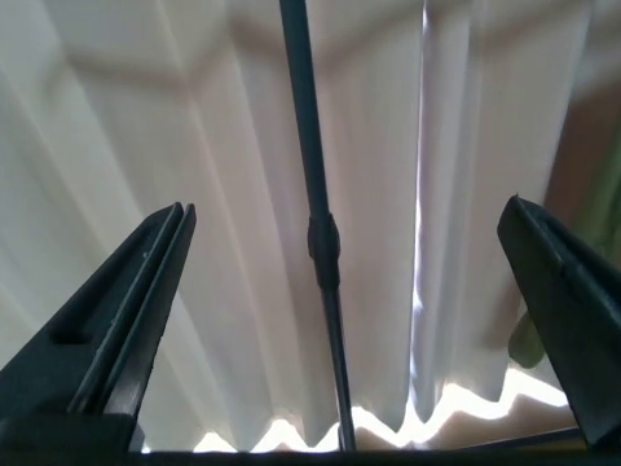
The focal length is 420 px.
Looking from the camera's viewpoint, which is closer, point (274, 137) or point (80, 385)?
point (80, 385)

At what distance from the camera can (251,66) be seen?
0.46 meters

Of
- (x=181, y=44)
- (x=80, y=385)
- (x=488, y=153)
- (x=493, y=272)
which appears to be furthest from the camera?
(x=493, y=272)

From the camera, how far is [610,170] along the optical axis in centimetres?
49.2

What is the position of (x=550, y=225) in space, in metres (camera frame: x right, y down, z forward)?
(0.079, -0.002, 0.138)

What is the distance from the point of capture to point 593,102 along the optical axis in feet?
1.88

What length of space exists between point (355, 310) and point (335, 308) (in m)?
0.32

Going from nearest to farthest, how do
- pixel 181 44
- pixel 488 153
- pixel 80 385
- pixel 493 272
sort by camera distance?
pixel 80 385 → pixel 181 44 → pixel 488 153 → pixel 493 272

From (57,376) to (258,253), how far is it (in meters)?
0.58

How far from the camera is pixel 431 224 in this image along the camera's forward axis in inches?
24.83

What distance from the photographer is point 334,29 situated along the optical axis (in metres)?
0.48

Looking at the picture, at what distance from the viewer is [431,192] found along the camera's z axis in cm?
59.2

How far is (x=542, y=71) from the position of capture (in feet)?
1.75

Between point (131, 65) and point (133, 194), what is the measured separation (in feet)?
0.52

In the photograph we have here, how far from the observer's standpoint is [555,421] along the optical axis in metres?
1.01

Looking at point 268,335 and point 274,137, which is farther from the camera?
point 268,335

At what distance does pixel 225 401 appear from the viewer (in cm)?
88.8

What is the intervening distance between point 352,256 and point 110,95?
16.80 inches

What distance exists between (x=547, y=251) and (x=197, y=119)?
1.615 ft

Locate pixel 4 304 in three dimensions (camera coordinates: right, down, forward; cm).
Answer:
(-47.4, 11.1, 65.3)

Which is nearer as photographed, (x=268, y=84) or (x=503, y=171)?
(x=268, y=84)

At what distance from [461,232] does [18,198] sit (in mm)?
639

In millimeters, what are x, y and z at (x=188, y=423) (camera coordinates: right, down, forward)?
(-288, 449, 995)
